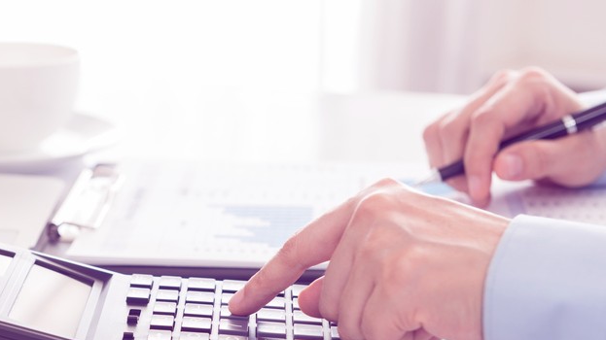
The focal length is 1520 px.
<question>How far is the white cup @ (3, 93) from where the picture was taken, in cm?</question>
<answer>The white cup @ (3, 93) lies at roughly 89.0 centimetres from the camera.</answer>
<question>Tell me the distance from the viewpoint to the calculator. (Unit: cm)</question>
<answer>The camera's distance to the calculator comes out to 67.3 centimetres.</answer>
